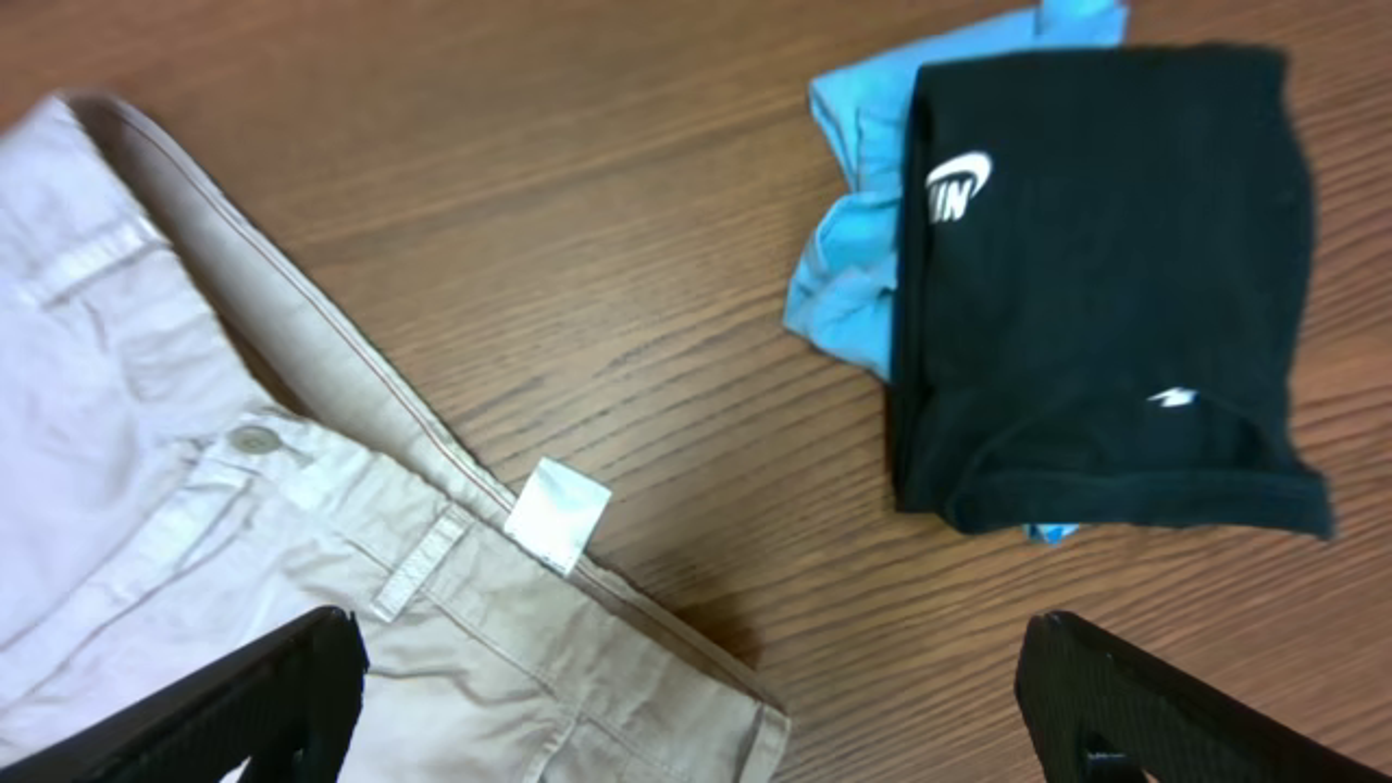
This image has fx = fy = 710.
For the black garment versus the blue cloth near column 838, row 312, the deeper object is the blue cloth.
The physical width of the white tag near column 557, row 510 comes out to 36 mm.
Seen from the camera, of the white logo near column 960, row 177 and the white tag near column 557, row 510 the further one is the white tag.
